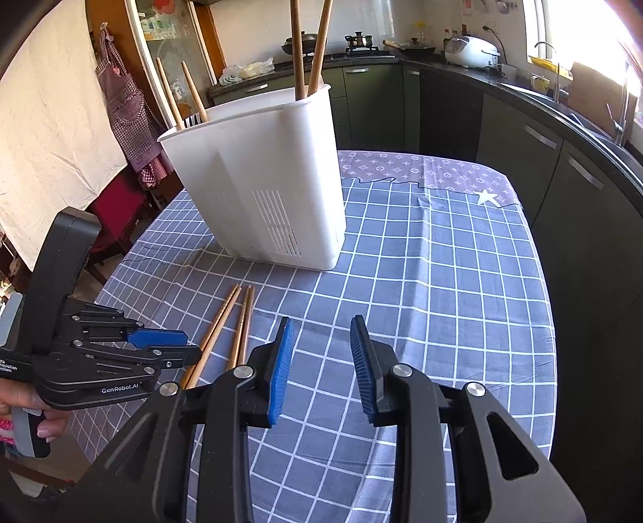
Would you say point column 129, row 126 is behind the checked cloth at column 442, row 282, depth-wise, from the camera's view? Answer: Yes.
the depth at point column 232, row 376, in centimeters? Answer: 7.4
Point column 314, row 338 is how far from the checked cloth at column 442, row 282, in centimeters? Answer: 12.7
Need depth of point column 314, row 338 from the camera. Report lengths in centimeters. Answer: 19.8
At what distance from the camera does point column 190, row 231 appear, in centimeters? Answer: 33.4
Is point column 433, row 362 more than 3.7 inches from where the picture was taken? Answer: Yes.
